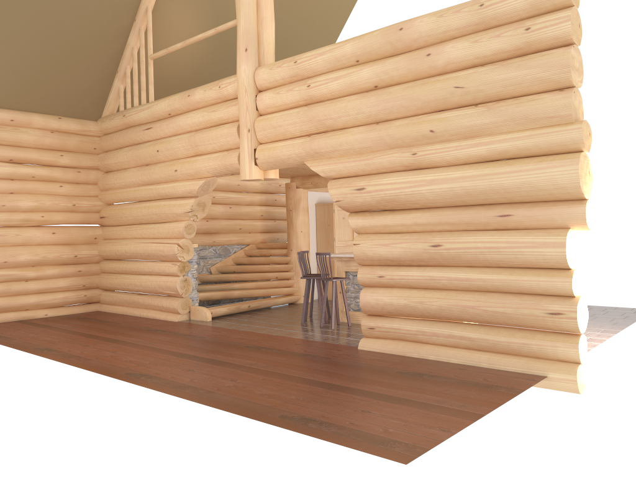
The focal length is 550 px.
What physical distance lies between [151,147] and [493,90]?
7.24m

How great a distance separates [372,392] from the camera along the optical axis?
5.64m

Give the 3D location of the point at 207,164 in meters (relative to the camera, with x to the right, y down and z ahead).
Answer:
(-2.03, -1.36, 10.08)

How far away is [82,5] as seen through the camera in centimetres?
1095

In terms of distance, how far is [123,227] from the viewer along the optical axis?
40.4 feet

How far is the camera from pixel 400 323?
7.45 m

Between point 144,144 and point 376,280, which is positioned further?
point 144,144

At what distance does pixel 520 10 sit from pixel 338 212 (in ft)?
25.7

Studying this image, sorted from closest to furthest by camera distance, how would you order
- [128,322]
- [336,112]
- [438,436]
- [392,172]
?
[438,436]
[392,172]
[336,112]
[128,322]

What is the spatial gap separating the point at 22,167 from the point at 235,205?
4677 mm

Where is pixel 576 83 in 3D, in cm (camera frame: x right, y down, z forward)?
(286, -172, 610)

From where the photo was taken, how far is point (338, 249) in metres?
13.7

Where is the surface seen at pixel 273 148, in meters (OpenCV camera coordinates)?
(-0.72, -1.46, 8.96)

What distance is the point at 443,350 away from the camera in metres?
6.98

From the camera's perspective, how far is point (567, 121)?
19.8ft

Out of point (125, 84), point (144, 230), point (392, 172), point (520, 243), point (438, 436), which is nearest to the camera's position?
point (438, 436)

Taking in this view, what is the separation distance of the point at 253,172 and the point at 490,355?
15.9ft

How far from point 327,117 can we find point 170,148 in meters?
4.03

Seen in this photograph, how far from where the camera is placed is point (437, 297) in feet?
23.1

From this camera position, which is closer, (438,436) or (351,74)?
(438,436)

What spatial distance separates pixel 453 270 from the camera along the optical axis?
6951 mm

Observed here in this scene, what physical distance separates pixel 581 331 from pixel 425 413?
2.28m

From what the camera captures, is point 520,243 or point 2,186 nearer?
point 520,243
